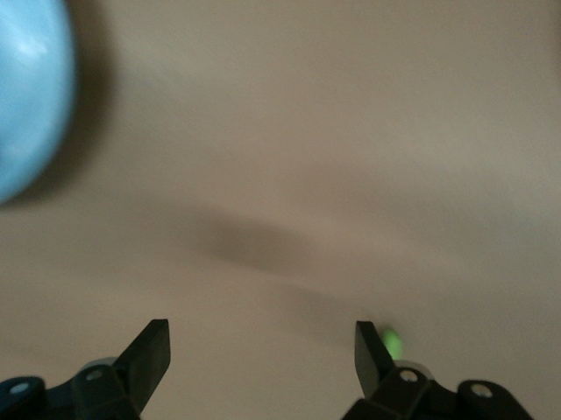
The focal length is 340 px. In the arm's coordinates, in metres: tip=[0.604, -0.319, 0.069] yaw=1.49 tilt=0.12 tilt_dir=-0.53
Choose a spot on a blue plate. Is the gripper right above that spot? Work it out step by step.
Blue plate: at (38, 63)
Going straight down, the gripper lands at: (274, 281)
Error right in the picture ≈ -0.142 m
Error up in the picture ≈ 0.146 m
Picture right, in the arm's axes = (cos(yaw), sin(yaw)) = (cos(1.49), sin(1.49)) = (0.081, 0.997)
Picture up, in the arm's axes = (-sin(yaw), cos(yaw)) = (-0.997, 0.081)
Move = error right * picture right + error up * picture up = -0.142 * (0.081, 0.997) + 0.146 * (-0.997, 0.081) = (-0.157, -0.130) m
Target = tip + move = (0.604, -0.319) + (-0.157, -0.130) = (0.447, -0.449) m
Distance to move = sqrt((-0.157)^2 + (-0.130)^2) = 0.204 m
Lined up (within 0.02 m)? 0.204 >= 0.02, so no
